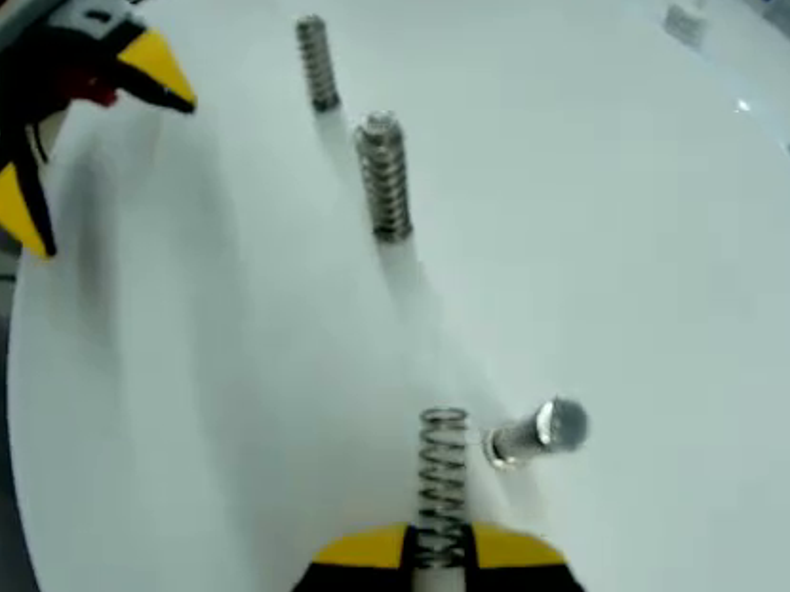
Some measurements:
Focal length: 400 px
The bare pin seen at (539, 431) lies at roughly 7.7 cm from the camera.
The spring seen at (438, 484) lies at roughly 12.4 cm from the camera.
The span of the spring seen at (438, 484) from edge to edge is 1.5 cm.
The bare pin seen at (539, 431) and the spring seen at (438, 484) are 5.9 cm apart.
